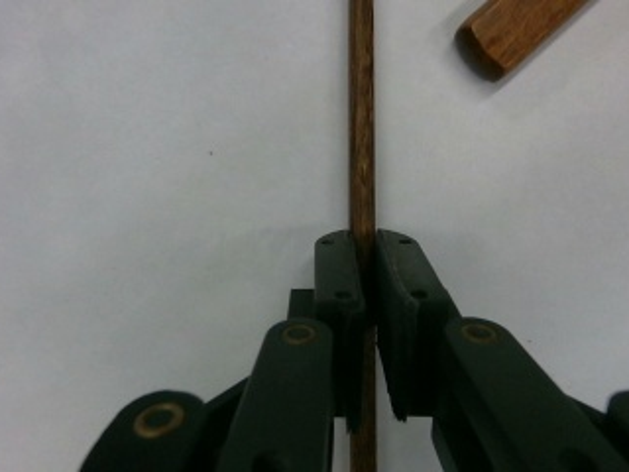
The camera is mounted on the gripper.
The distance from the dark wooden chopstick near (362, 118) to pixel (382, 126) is 0.7 cm.
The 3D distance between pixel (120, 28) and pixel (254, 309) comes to 7.8 cm.
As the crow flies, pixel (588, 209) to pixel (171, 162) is 11.0 cm.
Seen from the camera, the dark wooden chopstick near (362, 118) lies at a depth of 10.5 cm.
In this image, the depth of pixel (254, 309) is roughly 11.3 cm.
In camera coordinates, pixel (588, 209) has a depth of 11.1 cm.
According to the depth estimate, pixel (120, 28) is 10.7 cm from the camera.
